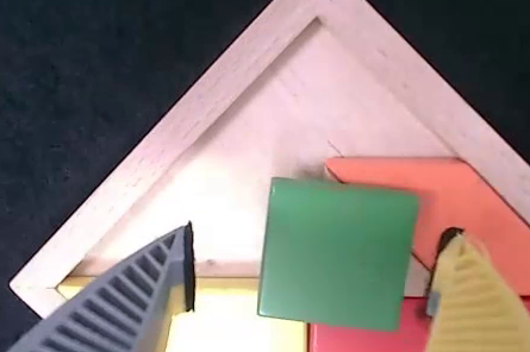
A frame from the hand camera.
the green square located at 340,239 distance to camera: 128 millimetres
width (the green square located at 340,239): 34 millimetres
